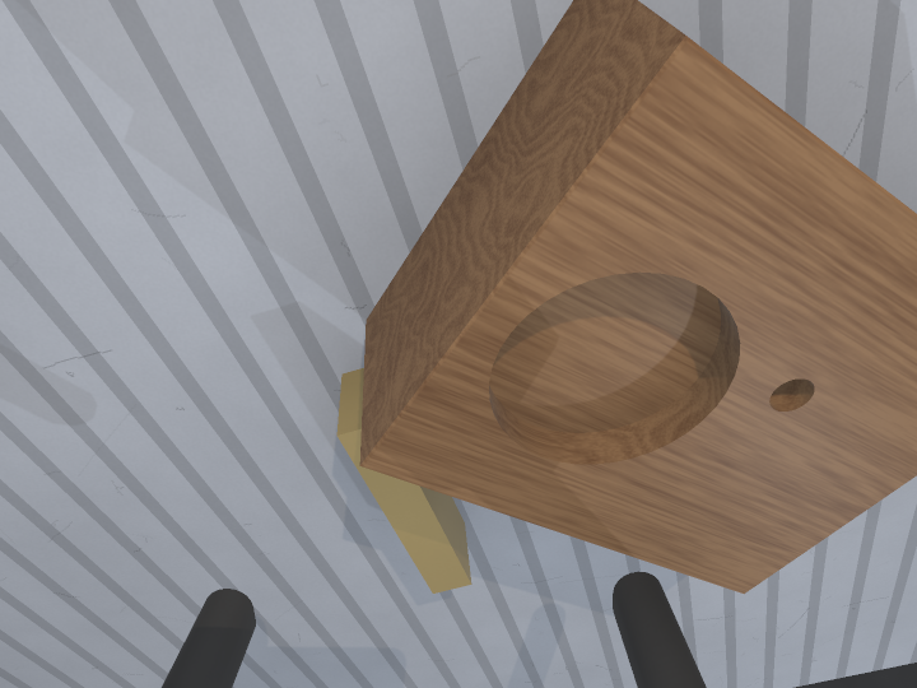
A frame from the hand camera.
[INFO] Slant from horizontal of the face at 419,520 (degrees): 0
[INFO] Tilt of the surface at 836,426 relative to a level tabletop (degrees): 0
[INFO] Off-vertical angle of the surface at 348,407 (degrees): 0
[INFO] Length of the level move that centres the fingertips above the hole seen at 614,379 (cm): 8
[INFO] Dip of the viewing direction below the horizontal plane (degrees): 51
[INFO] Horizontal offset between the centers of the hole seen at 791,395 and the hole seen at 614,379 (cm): 3
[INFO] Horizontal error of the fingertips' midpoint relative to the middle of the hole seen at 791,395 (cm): 10
